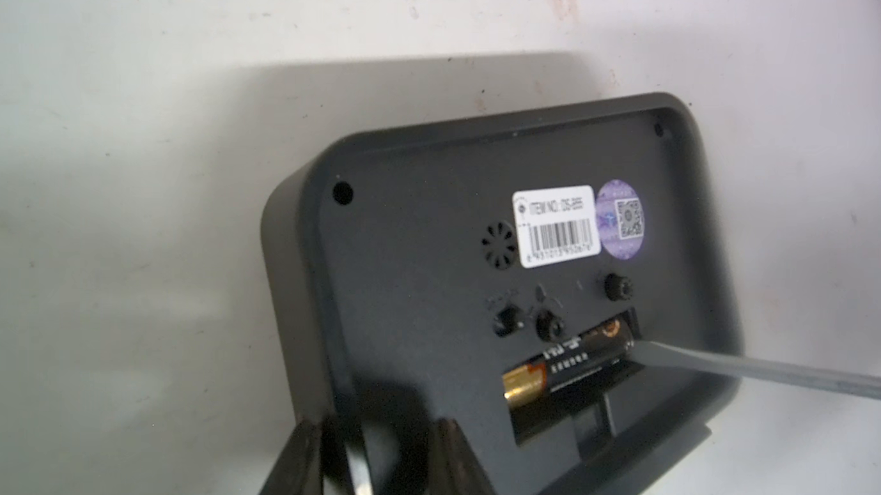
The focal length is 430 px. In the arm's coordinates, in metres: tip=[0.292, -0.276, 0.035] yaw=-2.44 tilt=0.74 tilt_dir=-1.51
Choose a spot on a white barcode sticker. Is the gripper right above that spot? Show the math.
White barcode sticker: at (555, 213)
Spot straight below the gripper: (379, 439)
Offset right in the picture ≈ 0.053 m
Offset up in the picture ≈ 0.048 m
Picture right, in the arm's axes = (cos(yaw), sin(yaw)) = (cos(-2.44), sin(-2.44)) = (-0.764, -0.645)
Picture up, in the arm's axes = (-sin(yaw), cos(yaw)) = (0.645, -0.764)
Move = offset right * picture right + offset up * picture up = 0.053 * (-0.764, -0.645) + 0.048 * (0.645, -0.764) = (-0.010, -0.071) m
Target = tip + move = (0.292, -0.276) + (-0.010, -0.071) = (0.282, -0.347) m
Distance to move = sqrt((-0.010)^2 + (-0.071)^2) = 0.072 m
Lined up (within 0.02 m)? 0.072 >= 0.02, so no
